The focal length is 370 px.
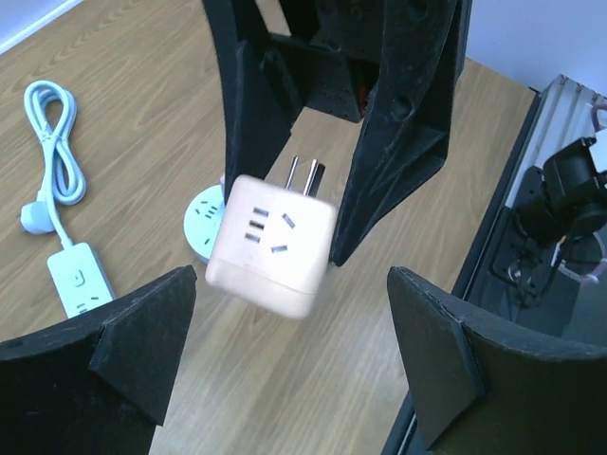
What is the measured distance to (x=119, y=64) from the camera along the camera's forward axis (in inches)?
21.41

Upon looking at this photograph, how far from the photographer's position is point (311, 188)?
193 millimetres

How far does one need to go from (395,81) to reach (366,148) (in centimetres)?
2.8

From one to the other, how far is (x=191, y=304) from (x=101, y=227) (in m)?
0.355

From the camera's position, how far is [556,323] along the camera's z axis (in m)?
0.458

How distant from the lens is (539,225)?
0.468m

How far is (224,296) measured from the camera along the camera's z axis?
1.394ft

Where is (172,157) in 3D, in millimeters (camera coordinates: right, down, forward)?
(-178, -100, 491)

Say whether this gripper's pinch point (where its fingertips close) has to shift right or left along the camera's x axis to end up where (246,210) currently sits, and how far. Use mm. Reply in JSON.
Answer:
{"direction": "left", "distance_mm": 23}

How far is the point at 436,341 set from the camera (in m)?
0.098

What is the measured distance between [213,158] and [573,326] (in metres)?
0.509

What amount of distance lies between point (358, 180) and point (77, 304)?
348 millimetres

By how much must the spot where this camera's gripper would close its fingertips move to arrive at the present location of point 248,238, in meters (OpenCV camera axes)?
(-0.022, -0.014, 0.027)

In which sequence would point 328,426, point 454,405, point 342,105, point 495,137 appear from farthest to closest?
1. point 495,137
2. point 328,426
3. point 342,105
4. point 454,405

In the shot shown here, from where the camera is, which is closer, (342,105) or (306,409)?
(342,105)

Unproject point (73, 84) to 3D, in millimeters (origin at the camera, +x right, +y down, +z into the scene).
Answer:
(-329, -209, 519)

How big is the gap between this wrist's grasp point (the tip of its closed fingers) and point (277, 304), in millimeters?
31

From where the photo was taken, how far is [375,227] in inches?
19.13

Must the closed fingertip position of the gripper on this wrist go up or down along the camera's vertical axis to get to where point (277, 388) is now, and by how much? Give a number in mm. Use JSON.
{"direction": "down", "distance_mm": 148}

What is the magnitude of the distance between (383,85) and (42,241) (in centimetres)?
44.5

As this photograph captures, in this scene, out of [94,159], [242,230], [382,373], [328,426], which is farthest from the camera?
[94,159]

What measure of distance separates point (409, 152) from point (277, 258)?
0.254ft

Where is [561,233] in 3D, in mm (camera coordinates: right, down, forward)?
(318, 1, 458)

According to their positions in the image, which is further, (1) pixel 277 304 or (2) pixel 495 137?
(2) pixel 495 137

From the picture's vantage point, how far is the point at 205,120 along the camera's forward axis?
0.522 meters

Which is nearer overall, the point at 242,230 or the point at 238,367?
the point at 242,230

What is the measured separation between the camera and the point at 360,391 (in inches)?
15.79
